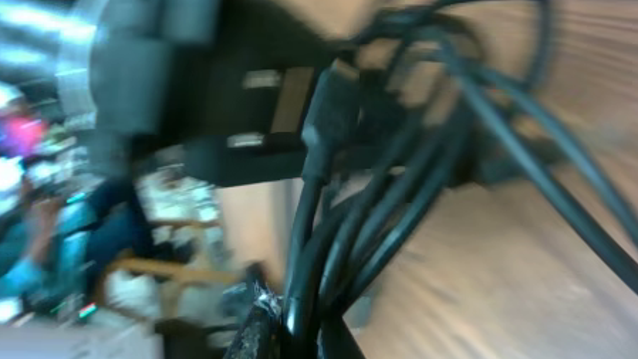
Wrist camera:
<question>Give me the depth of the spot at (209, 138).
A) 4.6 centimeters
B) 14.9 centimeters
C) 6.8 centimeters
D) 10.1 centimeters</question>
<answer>B) 14.9 centimeters</answer>
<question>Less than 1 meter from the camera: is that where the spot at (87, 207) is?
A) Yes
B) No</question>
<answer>B) No</answer>
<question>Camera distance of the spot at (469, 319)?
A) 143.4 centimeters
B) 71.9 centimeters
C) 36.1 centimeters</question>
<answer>C) 36.1 centimeters</answer>
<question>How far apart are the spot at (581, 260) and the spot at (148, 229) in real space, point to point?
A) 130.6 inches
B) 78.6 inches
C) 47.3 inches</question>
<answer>B) 78.6 inches</answer>
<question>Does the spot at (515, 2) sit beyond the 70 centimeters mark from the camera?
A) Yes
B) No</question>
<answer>B) No</answer>
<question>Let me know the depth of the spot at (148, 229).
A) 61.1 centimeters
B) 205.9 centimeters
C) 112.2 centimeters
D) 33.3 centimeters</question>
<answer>B) 205.9 centimeters</answer>
